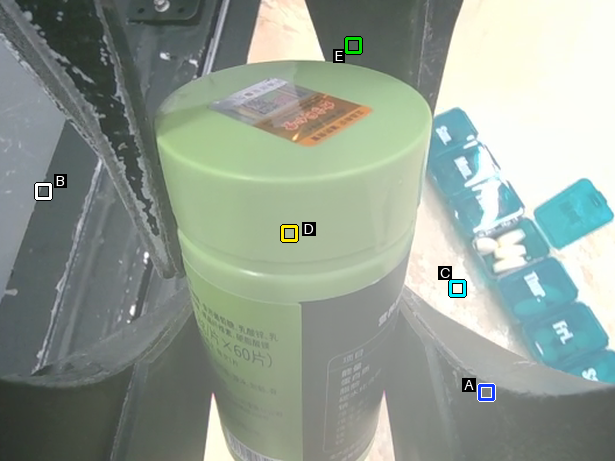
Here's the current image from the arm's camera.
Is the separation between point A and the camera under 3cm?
No.
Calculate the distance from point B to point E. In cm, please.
34.9
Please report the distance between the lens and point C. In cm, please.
29.5
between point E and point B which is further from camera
point B
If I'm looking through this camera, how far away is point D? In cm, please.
7.0
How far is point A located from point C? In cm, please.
24.4
